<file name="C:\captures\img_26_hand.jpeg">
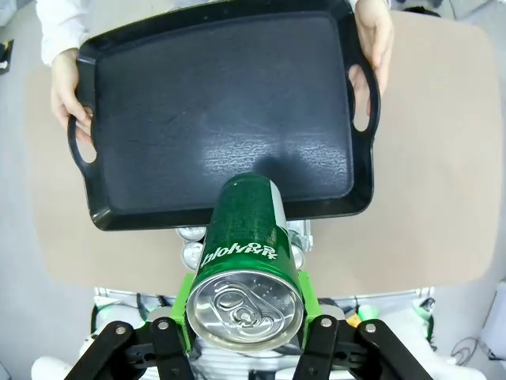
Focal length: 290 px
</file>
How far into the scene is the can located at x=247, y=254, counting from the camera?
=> The can located at x=247, y=254 sits about 4.4 inches away.
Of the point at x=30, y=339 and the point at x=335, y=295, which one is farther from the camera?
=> The point at x=30, y=339 is further.
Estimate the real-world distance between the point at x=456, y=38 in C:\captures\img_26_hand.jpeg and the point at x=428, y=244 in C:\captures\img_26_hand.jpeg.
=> It's about 17.9 inches.
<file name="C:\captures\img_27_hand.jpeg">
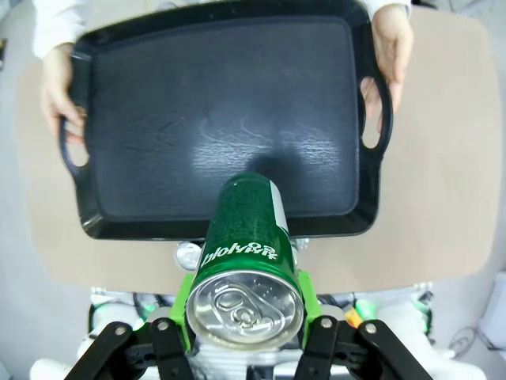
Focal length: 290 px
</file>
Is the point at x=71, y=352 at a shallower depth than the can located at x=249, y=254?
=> no
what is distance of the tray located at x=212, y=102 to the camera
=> The tray located at x=212, y=102 sits about 13.5 inches away.
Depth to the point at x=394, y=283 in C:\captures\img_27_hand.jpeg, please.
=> Around 21.9 inches.
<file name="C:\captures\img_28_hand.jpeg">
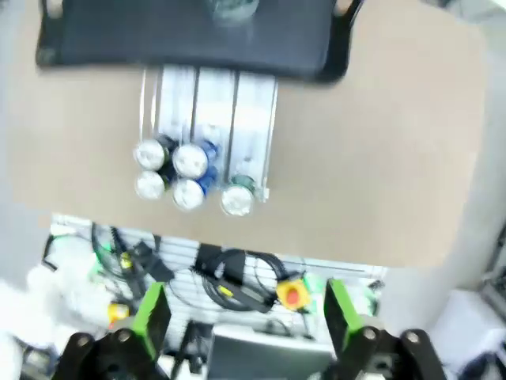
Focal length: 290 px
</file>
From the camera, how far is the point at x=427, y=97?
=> It's about 19.3 inches away.
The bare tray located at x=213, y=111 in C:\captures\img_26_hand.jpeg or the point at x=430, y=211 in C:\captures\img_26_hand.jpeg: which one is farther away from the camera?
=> My answer is the point at x=430, y=211 in C:\captures\img_26_hand.jpeg.
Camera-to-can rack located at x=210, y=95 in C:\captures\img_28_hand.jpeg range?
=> 20.2 inches.
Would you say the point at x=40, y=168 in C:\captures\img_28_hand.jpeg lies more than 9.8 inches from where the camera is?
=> yes
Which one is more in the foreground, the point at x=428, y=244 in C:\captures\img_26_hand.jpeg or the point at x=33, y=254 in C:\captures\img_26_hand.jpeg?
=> The point at x=428, y=244 in C:\captures\img_26_hand.jpeg is nearer.
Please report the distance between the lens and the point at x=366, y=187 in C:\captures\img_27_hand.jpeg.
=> 13.2 inches, roughly.
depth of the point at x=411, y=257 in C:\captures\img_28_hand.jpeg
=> The depth is 23.4 inches.
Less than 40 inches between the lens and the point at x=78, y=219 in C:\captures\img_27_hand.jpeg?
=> yes
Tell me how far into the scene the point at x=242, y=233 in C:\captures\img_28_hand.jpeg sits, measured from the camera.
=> I'd estimate 23.5 inches.
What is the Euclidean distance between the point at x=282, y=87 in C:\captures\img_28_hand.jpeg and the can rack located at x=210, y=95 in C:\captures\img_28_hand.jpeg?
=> ~5.3 inches
